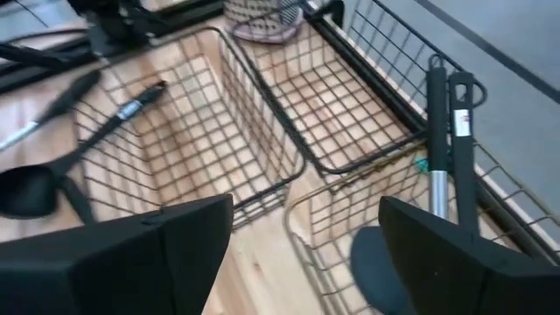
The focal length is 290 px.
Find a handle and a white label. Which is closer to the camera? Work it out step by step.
Handle: pixel (66, 100), depth ≈ 52.8 cm
White label: pixel (461, 117), depth ≈ 29.2 cm
Compare the depths: 29.2 < 52.8
Closer to the camera: white label
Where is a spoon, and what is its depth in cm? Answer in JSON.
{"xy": [31, 183], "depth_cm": 42.3}
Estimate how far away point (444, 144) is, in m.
0.284
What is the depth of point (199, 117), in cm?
49.3
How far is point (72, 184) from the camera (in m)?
0.443
